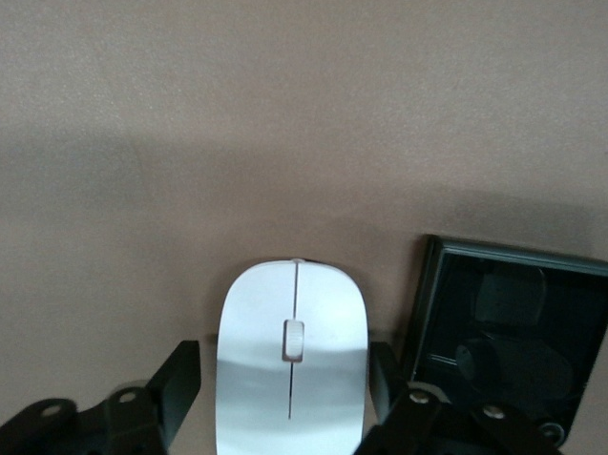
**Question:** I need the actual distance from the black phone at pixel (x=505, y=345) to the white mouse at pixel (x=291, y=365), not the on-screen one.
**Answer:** 8.2 centimetres.

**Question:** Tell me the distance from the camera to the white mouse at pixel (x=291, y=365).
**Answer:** 13.3 centimetres.

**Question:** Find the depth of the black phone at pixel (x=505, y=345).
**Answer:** 14.0 centimetres.

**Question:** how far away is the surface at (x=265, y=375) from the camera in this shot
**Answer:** 13.4 centimetres.

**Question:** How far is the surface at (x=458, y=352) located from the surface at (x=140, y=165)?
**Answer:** 14.1 centimetres.

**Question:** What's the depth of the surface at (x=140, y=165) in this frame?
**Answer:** 14.2 centimetres.

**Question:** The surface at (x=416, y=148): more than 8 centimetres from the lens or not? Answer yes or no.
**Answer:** Yes.

